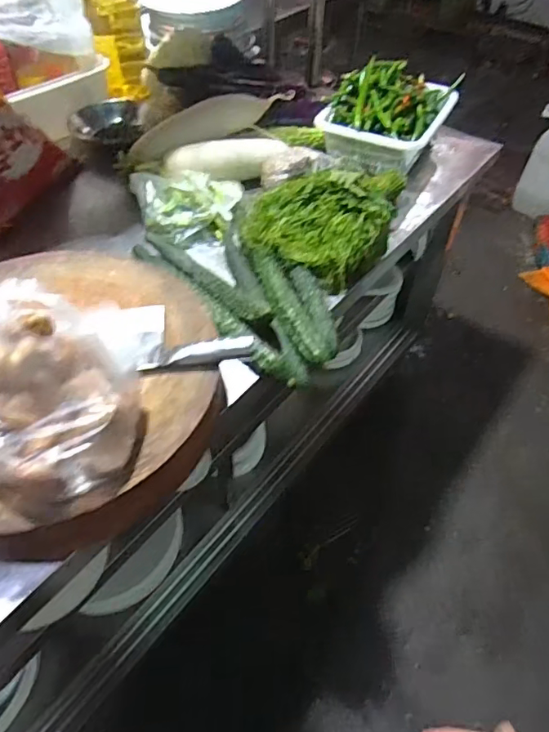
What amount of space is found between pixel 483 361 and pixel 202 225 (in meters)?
1.501

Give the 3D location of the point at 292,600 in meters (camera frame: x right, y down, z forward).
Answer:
(0.045, 0.605, 1.330)

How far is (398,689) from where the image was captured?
1.234 meters

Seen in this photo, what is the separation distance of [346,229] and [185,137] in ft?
1.438

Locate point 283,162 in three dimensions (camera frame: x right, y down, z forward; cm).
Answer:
(1.9, -42.0, 106.2)

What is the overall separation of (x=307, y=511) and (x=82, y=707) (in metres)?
0.682

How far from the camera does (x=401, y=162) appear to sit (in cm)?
108.0

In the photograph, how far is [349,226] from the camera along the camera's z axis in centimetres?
85.8

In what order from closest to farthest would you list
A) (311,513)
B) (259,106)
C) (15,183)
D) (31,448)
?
(31,448) < (15,183) < (259,106) < (311,513)

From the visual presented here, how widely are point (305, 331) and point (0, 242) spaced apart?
26.77 inches

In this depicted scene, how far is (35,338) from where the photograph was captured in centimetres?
56.9

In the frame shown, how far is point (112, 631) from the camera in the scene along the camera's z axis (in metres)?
1.061

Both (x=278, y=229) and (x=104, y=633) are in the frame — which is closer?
(x=278, y=229)

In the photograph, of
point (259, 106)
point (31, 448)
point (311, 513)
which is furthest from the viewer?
point (311, 513)

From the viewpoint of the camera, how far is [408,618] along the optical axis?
1326 millimetres

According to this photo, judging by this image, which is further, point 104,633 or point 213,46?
point 213,46

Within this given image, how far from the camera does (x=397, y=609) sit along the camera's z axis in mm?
1343

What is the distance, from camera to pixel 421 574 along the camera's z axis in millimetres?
1388

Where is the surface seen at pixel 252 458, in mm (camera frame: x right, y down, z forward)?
(-56, 230, 1276)

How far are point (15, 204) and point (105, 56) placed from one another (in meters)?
0.538

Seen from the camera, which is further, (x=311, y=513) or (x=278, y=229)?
(x=311, y=513)

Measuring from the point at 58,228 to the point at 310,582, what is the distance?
1062 millimetres

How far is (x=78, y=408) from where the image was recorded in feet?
1.756
